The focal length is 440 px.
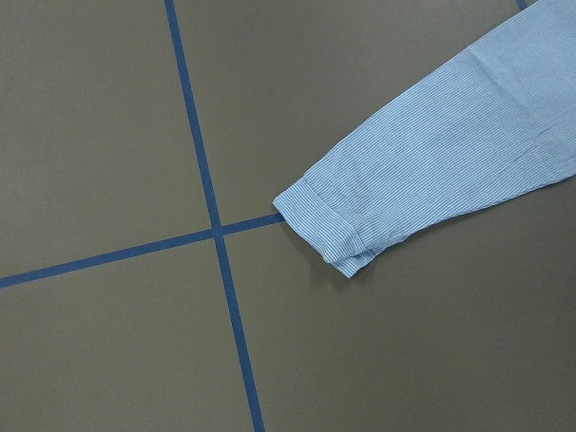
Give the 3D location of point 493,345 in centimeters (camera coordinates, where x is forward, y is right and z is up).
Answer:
(44.0, 20.6, -13.0)

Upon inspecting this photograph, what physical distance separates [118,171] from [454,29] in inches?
16.19

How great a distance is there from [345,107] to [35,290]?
0.381 meters

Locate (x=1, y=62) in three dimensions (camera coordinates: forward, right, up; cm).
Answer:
(50.8, -32.9, 17.7)

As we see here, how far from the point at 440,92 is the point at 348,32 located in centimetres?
12.5

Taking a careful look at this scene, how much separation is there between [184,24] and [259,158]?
18.5cm

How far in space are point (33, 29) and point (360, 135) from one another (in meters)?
0.398

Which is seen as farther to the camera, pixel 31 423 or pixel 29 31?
pixel 29 31

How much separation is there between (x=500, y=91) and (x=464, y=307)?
0.243m

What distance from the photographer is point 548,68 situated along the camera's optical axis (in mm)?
497

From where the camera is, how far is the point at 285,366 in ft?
1.437

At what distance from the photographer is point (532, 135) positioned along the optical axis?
48.3 centimetres

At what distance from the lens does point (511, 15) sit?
51.2cm

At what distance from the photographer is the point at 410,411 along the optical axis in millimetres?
428

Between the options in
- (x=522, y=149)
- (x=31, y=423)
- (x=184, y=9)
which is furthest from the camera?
(x=184, y=9)

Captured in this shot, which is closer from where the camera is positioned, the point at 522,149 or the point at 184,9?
the point at 522,149

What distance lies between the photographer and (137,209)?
47.1 cm

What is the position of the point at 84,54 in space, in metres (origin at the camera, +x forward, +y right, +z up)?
(0.509, -0.233, 0.185)

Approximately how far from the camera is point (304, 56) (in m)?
0.505

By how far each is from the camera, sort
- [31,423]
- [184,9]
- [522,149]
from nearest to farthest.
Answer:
[31,423]
[522,149]
[184,9]

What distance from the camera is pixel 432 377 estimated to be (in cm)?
43.5

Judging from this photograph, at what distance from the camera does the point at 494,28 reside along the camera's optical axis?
50.6 cm

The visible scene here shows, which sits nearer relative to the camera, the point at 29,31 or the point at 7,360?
the point at 7,360
